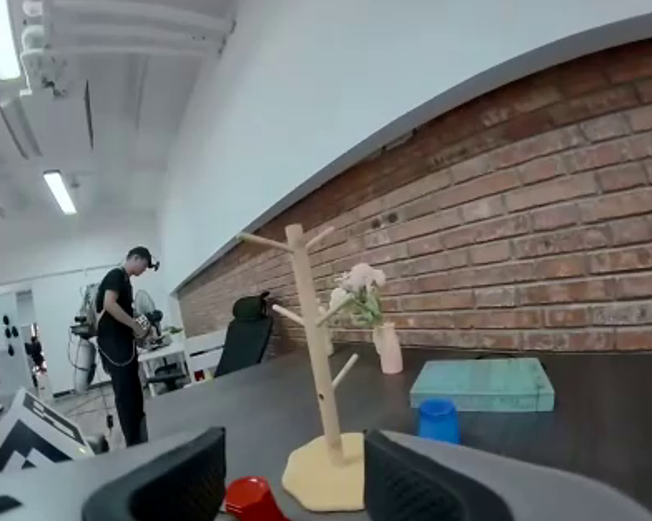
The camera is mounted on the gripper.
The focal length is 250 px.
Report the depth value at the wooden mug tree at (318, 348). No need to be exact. 0.29 metres
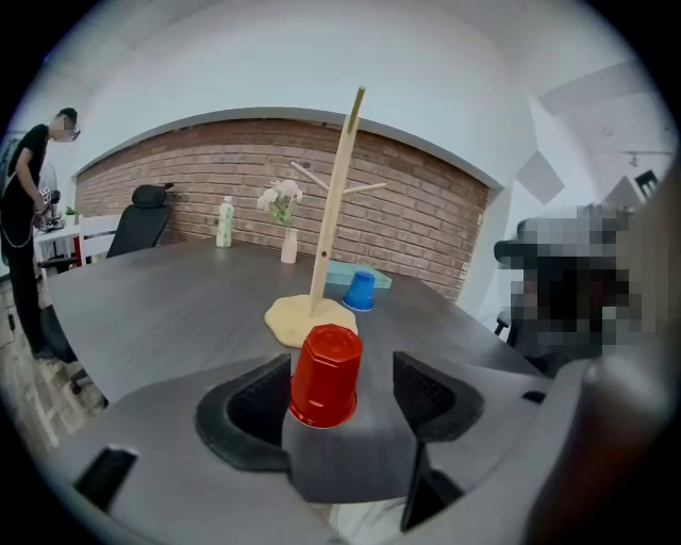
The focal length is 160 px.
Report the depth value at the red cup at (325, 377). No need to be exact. 0.11 metres
